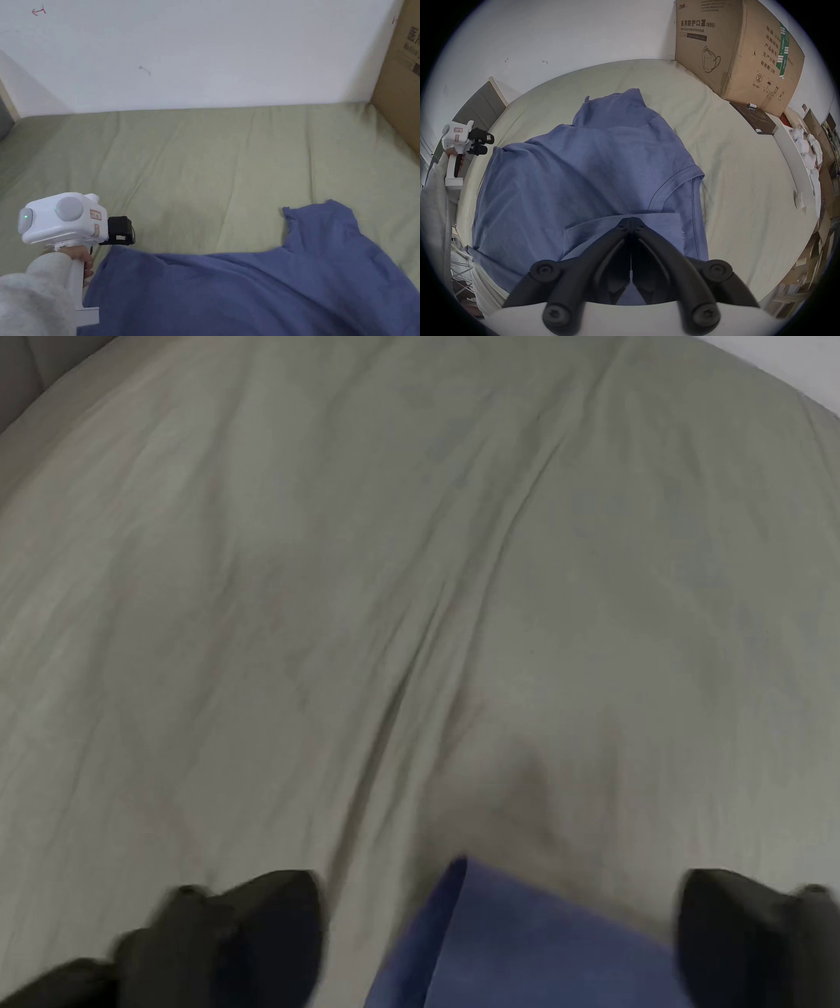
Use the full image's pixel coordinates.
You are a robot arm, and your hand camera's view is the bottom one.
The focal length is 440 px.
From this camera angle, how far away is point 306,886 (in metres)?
0.100

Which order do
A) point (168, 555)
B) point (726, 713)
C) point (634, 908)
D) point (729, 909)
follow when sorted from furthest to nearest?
point (168, 555)
point (726, 713)
point (634, 908)
point (729, 909)

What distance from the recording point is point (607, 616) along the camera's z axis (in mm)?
188

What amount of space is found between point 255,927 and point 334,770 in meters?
0.086

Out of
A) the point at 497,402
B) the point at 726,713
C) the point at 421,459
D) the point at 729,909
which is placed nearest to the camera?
the point at 729,909

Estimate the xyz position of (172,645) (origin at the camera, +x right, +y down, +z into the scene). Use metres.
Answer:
(-0.112, -0.012, 0.179)

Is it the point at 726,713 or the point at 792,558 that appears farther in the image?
the point at 792,558

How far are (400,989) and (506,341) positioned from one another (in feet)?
1.501

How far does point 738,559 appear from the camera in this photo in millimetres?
211

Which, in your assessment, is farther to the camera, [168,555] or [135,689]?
[168,555]

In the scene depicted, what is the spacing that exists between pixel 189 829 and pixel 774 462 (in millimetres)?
488

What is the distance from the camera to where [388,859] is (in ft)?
0.469

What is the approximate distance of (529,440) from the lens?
0.807 feet

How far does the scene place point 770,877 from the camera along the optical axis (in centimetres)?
13.3

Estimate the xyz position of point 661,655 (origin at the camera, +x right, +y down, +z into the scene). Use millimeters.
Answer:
(110, -8, 180)

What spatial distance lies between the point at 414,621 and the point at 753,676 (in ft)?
0.562

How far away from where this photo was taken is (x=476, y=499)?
0.717 feet

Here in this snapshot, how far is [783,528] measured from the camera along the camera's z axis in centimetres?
23.1

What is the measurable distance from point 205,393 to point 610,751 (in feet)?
1.211

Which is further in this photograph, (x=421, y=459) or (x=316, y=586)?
(x=421, y=459)

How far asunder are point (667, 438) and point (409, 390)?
0.194m

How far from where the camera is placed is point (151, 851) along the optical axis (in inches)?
5.56

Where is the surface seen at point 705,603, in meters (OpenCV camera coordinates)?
(0.149, -0.039, 0.195)
